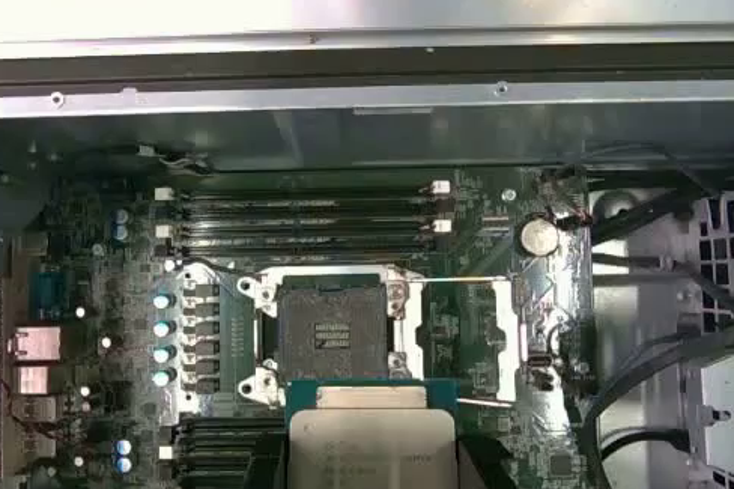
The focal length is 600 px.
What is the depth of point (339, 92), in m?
0.184
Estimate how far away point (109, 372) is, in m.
0.327
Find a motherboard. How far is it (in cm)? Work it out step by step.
Pixel: (187, 295)
Opposite edges: (14, 337), (590, 339)
Apparent size = √((590 − 14)² + (339 − 337)²) = 576 px
Real size ≈ 30.2 cm
Distance = focal length × real size / apparent size = 600 × 30.2 / 576 = 31.5 cm
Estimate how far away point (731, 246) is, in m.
0.303
